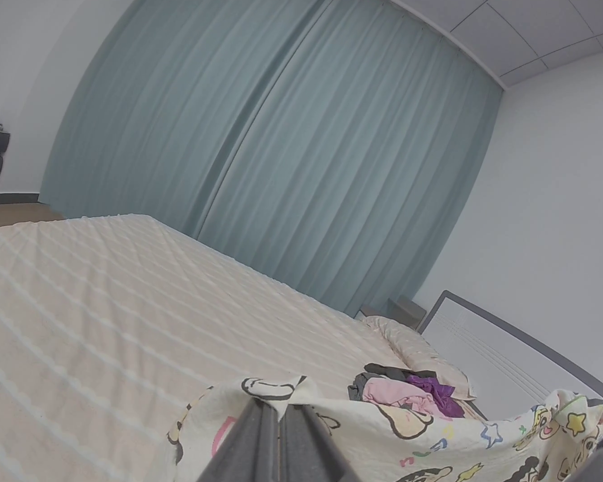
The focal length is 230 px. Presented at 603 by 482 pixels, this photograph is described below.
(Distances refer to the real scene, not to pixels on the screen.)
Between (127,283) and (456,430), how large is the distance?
690 millimetres

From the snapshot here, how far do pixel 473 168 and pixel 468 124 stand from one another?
373 millimetres

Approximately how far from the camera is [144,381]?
11.15 inches

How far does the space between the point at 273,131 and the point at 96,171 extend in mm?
1393

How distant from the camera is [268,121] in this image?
1508mm

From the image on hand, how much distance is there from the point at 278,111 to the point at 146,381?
5.435 ft

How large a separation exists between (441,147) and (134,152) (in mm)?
2301

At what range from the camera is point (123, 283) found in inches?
19.59

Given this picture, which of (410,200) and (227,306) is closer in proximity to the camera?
(227,306)

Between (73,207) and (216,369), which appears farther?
(73,207)

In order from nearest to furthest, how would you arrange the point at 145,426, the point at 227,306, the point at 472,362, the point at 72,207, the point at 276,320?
the point at 145,426 → the point at 227,306 → the point at 276,320 → the point at 472,362 → the point at 72,207

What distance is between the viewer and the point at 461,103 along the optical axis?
65.09 inches

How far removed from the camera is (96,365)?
0.819 feet

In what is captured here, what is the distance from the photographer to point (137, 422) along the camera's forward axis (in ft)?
0.693

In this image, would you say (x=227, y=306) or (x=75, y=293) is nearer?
(x=75, y=293)

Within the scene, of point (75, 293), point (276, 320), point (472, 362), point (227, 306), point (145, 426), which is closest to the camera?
point (145, 426)

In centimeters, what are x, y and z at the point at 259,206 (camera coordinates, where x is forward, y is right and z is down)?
(156.5, -27.8, -23.9)

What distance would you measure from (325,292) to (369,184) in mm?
837

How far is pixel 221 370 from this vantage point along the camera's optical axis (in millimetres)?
415

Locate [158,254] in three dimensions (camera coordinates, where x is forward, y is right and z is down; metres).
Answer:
(0.792, -0.545, 0.039)

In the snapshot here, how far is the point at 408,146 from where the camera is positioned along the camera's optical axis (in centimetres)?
163.9

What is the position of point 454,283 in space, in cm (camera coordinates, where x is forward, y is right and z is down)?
(147.3, 108.1, 27.0)

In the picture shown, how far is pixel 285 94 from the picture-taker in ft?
4.921
